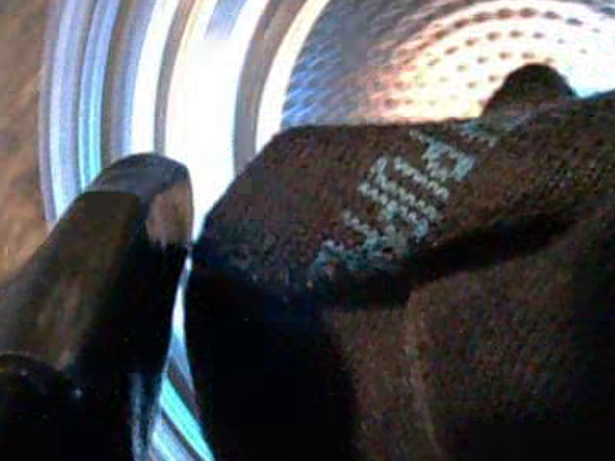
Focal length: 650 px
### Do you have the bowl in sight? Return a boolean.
false

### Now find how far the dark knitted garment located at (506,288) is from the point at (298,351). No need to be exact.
26mm

